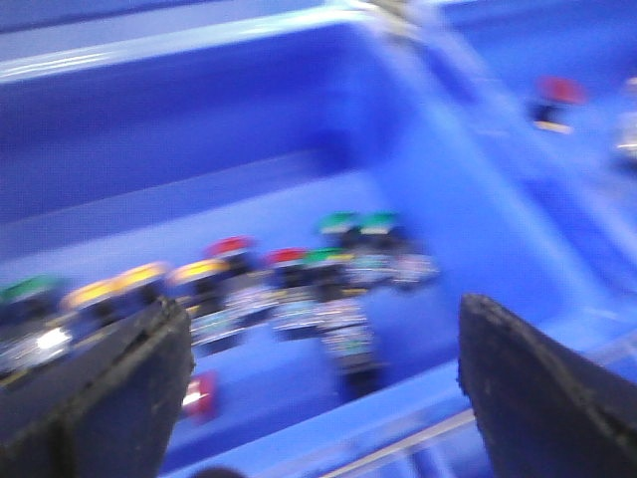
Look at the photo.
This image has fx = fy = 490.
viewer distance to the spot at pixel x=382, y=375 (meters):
0.414
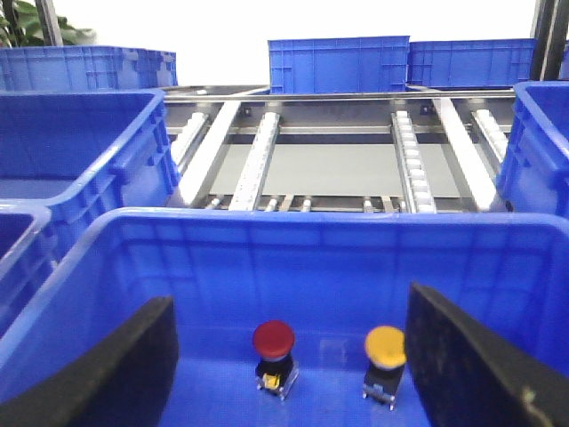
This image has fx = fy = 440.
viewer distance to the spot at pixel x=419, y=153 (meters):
0.842
